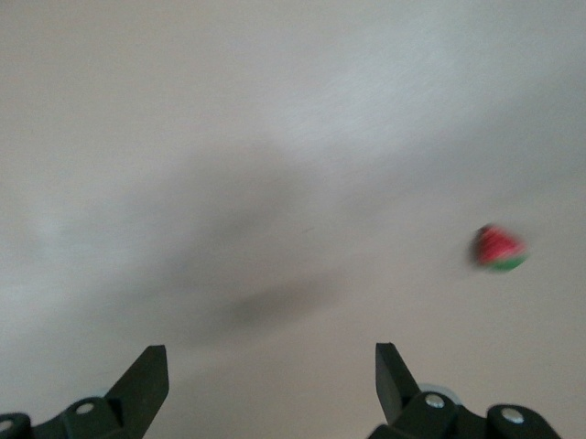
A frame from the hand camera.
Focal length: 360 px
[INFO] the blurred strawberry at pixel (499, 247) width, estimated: 4.8 centimetres
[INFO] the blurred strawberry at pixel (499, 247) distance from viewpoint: 29.2 centimetres
